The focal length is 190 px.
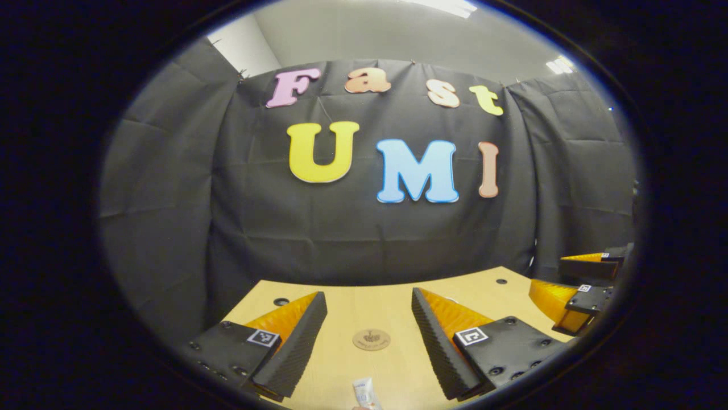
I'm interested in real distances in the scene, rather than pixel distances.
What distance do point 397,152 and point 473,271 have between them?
37.62 inches

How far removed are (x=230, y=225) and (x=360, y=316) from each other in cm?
84.5

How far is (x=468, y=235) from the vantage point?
3.073 ft

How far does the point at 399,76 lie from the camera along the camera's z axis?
783 mm

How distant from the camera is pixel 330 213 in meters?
0.863

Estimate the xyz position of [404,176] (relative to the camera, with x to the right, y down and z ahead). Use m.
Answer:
(0.187, -0.186, 0.867)

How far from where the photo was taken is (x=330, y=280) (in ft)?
2.957

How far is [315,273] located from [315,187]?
50.8 centimetres

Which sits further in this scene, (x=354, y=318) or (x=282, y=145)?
(x=282, y=145)

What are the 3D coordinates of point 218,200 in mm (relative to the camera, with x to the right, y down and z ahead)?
(-831, -57, 778)

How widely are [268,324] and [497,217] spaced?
1.241 meters

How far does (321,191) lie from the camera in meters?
0.844

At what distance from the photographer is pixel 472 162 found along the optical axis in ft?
2.934

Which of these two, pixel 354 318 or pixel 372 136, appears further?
pixel 372 136

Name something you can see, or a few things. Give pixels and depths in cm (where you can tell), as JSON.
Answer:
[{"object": "toothpaste", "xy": [365, 394]}, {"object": "coaster", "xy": [371, 340], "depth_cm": 39.8}, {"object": "desktop", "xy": [341, 364]}]

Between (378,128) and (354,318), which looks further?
(378,128)

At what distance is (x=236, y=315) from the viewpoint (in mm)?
394

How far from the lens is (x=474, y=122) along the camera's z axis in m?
0.857
